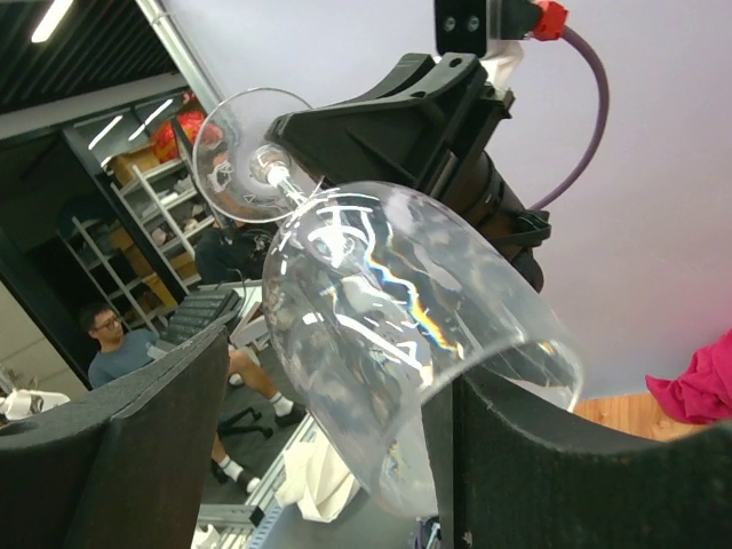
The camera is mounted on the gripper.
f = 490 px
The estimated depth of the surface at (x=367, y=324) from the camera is 11 cm.
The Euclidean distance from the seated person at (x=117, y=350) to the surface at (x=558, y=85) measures 289 cm.
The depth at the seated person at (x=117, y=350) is 285 cm.
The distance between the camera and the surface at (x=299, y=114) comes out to 22 cm.
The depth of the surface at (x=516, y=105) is 66 cm.
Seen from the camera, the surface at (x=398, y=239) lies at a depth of 12 cm.
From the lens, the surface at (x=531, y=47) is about 62 cm away.
